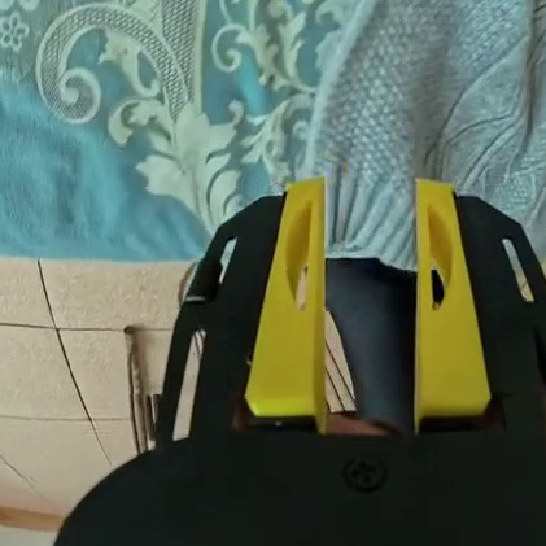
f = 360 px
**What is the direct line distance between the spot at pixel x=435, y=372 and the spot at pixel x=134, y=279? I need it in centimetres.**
~85.9 cm

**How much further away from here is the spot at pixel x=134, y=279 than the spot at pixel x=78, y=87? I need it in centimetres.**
Looks like 69.5 cm.

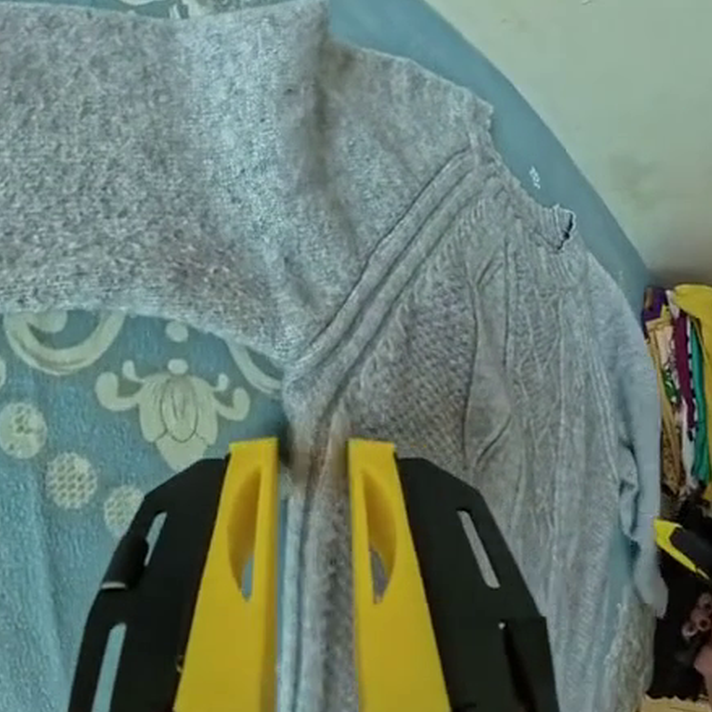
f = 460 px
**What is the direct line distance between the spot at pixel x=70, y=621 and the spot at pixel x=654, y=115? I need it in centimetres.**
~70.0 cm

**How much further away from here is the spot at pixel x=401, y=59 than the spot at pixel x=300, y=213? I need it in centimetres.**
Looks like 9.0 cm.

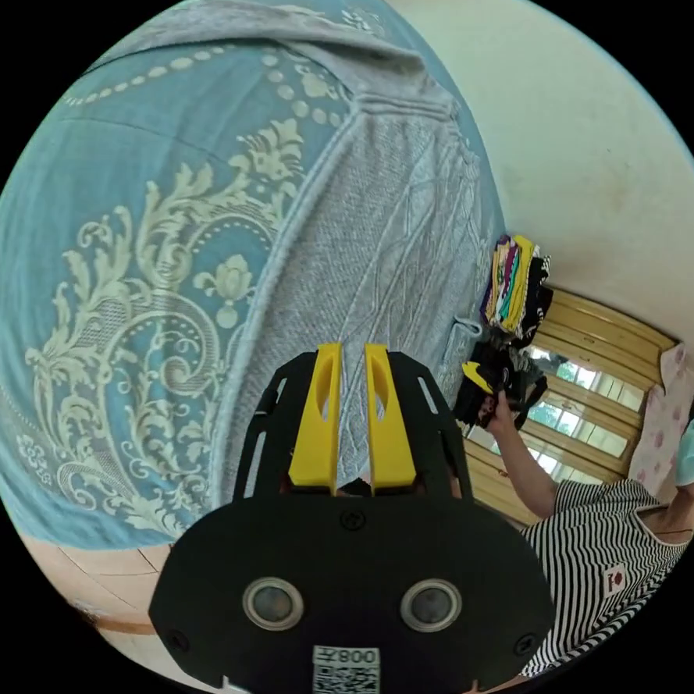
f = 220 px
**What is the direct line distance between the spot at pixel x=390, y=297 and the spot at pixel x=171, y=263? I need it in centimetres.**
~23.5 cm

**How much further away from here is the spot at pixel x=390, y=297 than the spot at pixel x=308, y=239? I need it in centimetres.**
Looks like 10.5 cm.

